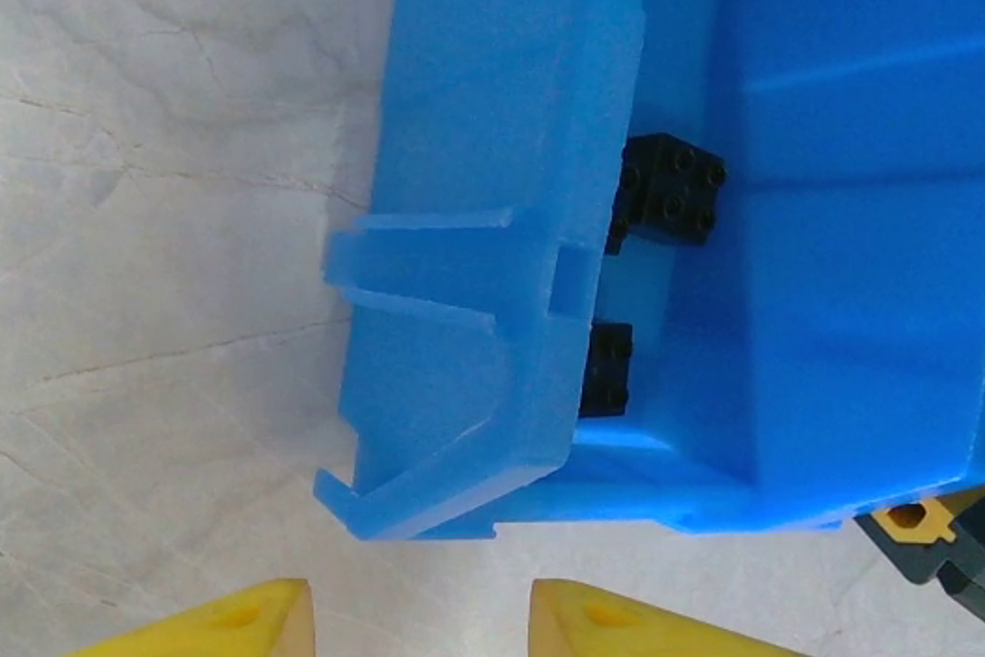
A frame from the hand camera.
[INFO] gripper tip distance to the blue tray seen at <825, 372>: 181 mm
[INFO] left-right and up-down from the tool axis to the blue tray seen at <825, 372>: 125 mm to the right, 33 mm down
